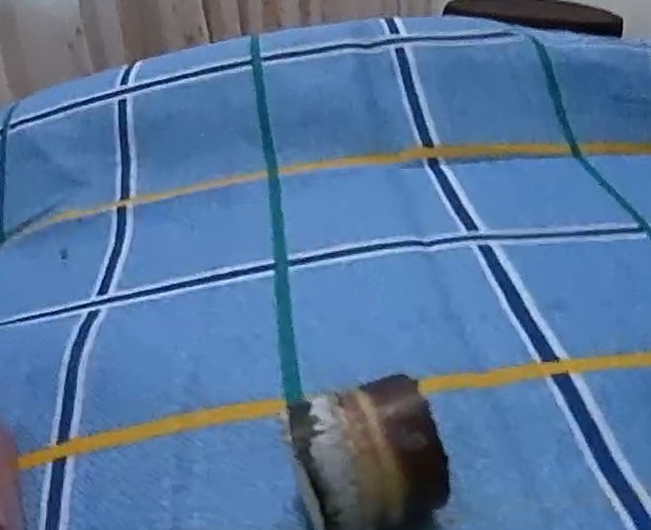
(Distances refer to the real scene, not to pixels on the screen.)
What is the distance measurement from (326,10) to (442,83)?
1711 millimetres

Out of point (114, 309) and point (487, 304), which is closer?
point (487, 304)

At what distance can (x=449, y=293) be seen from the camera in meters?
0.207

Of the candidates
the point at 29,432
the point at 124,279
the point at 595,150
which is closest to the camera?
the point at 29,432

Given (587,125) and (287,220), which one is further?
(587,125)

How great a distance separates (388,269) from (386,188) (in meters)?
0.067

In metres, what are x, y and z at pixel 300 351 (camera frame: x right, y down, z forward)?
(-0.008, 0.027, 0.191)

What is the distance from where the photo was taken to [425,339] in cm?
18.8

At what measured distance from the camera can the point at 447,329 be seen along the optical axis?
191 millimetres

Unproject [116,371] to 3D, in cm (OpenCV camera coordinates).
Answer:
(-7.2, 3.2, 19.7)

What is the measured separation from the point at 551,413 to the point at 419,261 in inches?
3.42

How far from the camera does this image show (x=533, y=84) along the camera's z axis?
30.9 centimetres

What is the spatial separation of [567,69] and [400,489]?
274 millimetres

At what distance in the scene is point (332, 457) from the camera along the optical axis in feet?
0.386

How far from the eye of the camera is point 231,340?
201 millimetres

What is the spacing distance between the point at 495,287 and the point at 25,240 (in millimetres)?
240

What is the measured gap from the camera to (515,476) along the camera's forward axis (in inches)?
5.49

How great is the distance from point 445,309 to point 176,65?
0.762 feet

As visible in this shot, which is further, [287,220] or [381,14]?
[381,14]

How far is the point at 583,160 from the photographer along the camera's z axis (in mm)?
292

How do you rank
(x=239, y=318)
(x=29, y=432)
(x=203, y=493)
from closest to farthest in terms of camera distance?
(x=203, y=493)
(x=29, y=432)
(x=239, y=318)

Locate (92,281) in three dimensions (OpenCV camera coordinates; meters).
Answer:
(-0.103, 0.002, 0.254)

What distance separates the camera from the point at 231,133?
1.032 ft
